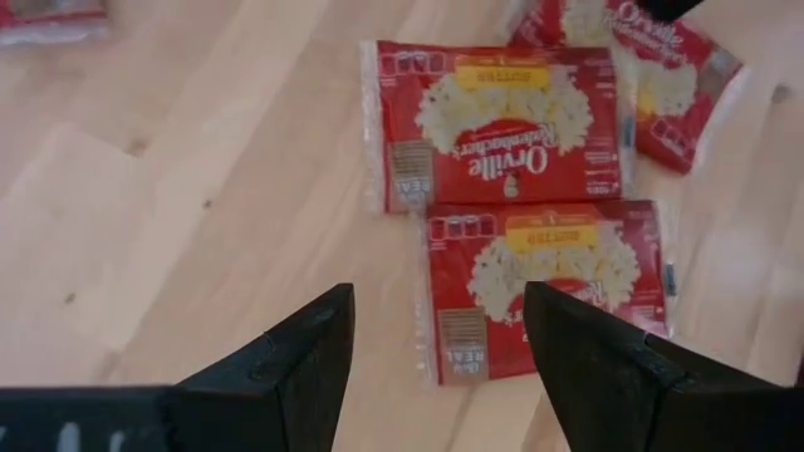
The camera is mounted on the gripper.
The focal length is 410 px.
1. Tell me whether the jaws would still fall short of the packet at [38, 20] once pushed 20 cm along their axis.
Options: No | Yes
No
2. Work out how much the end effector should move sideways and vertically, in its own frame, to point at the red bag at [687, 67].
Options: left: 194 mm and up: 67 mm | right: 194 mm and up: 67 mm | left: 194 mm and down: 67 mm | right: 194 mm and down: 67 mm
right: 194 mm and up: 67 mm
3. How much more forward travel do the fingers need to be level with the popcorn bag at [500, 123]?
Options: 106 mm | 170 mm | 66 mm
170 mm
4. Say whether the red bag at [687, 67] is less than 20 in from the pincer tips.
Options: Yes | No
Yes
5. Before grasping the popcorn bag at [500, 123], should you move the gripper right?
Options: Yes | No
Yes
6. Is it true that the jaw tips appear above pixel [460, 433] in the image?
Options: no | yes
yes
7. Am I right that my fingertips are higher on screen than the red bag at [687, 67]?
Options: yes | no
no
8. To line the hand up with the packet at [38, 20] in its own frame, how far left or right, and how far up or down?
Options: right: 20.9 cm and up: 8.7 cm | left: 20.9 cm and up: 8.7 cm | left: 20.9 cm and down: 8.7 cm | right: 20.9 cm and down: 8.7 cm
left: 20.9 cm and up: 8.7 cm
